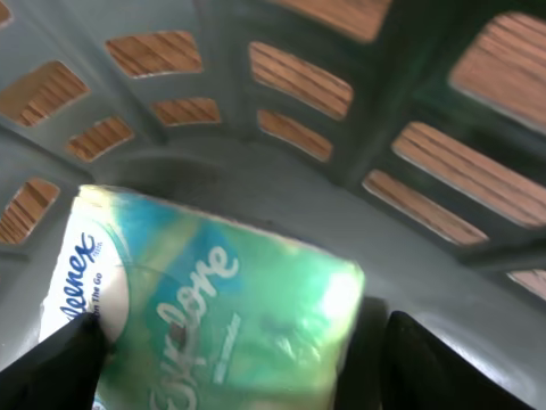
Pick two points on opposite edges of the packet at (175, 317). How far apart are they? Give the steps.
Physical size ~ 7.3 cm
Opposite edges: (51, 280), (339, 366)
Size in the image = sqrt((339 - 51)**2 + (366 - 280)**2) = 301 px
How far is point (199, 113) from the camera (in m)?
0.101
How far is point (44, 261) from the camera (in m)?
0.112
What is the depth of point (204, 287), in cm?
8.2
